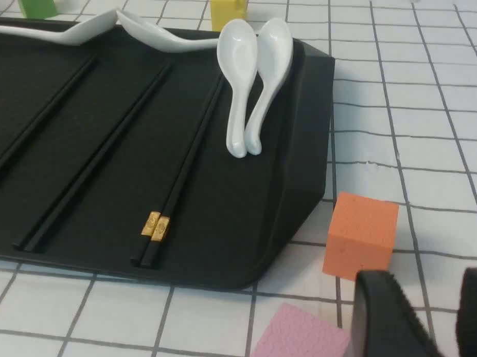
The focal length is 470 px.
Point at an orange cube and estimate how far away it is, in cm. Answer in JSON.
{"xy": [361, 235], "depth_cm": 25.3}
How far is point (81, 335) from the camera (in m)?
0.26
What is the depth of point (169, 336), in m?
0.26
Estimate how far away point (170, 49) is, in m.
0.47
